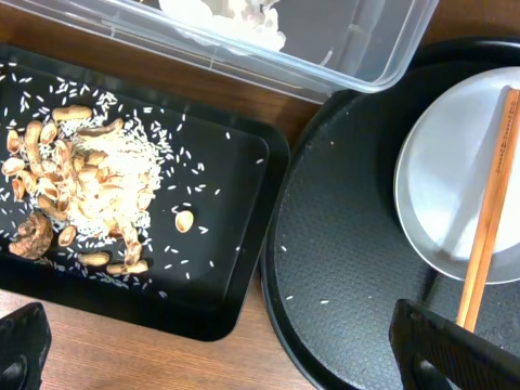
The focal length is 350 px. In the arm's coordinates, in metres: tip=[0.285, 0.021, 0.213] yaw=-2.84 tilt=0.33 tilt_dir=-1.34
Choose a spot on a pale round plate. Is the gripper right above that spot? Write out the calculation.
Pale round plate: at (444, 160)
Going straight down, the gripper lands at: (216, 201)
Gap right in the image ≈ 0.205 m
Gap up in the image ≈ 0.038 m
Image right, in the arm's axes = (cos(yaw), sin(yaw)) = (cos(-2.84), sin(-2.84)) = (-0.955, -0.297)
Image up, in the arm's axes = (-sin(yaw), cos(yaw)) = (0.297, -0.955)
Move = gap right × image right + gap up × image up = 0.205 × (-0.955, -0.297) + 0.038 × (0.297, -0.955) = (-0.184, -0.097) m
New position = tip + move = (0.285, 0.021) + (-0.184, -0.097) = (0.101, -0.076) m
Length of the move = √((-0.184)² + (-0.097)²) = 0.208 m
Lined up (within 0.02 m)? 0.208 ≥ 0.02, so no
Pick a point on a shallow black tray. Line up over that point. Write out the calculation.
Shallow black tray: at (174, 303)
Going straight down, the gripper lands at: (216, 201)
Gap right in the image ≈ -0.039 m
Gap up in the image ≈ -0.098 m
Image right, in the arm's axes = (cos(yaw), sin(yaw)) = (cos(-2.84), sin(-2.84)) = (-0.955, -0.297)
Image up, in the arm's axes = (-sin(yaw), cos(yaw)) = (0.297, -0.955)
Move = gap right × image right + gap up × image up = -0.039 × (-0.955, -0.297) + (-0.098) × (0.297, -0.955) = (0.008, 0.105) m
New position = tip + move = (0.285, 0.021) + (0.008, 0.105) = (0.293, 0.126) m
Length of the move = √(0.008² + 0.105²) = 0.105 m
Lined up before the move (within 0.02 m)? 0.105 ≥ 0.02, so no
